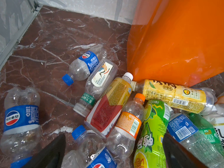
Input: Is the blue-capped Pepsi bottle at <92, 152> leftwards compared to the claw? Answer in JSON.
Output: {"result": true}
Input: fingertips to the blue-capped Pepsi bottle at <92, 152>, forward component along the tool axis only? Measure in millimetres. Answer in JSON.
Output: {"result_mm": 61}
